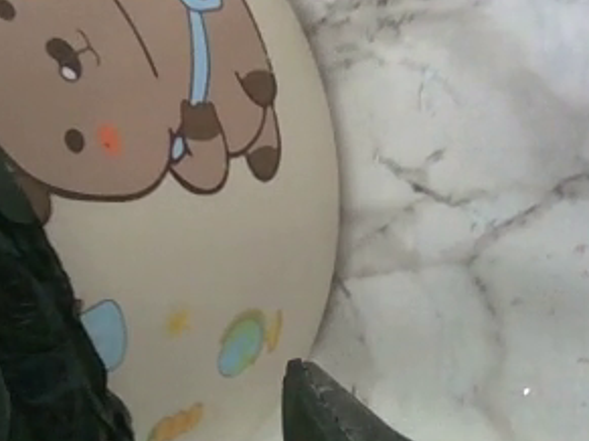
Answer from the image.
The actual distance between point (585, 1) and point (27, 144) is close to 12.7 centimeters.
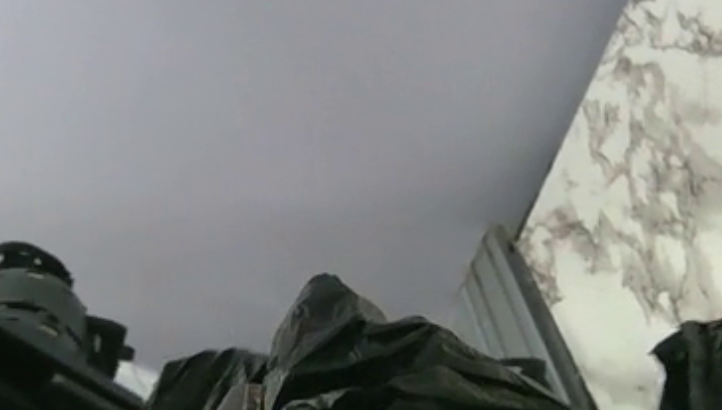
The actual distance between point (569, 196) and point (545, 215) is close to 4.0 centimeters.
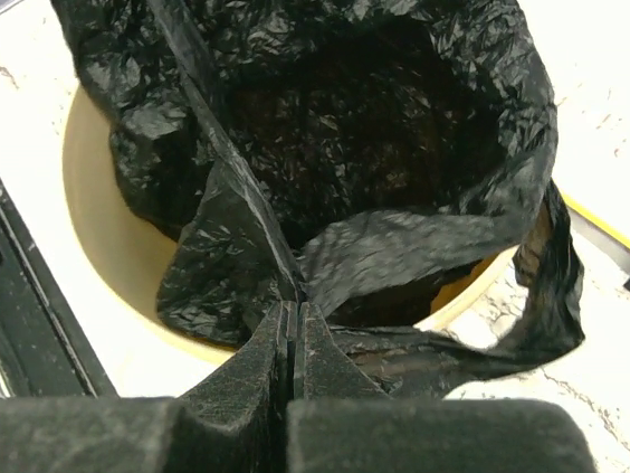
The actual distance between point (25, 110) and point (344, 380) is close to 62.8 centimeters.
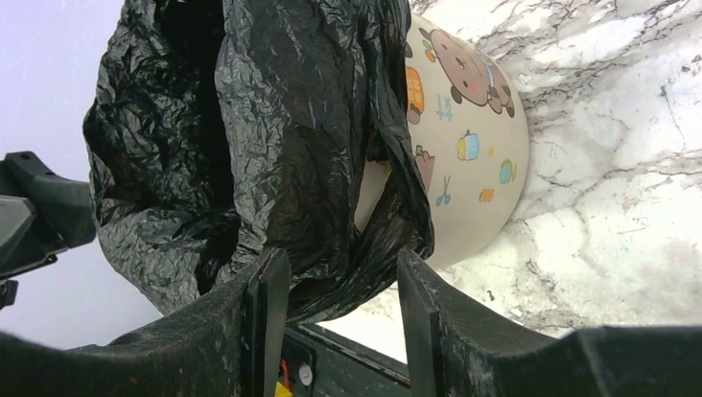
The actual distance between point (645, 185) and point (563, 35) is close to 12.7 centimeters.
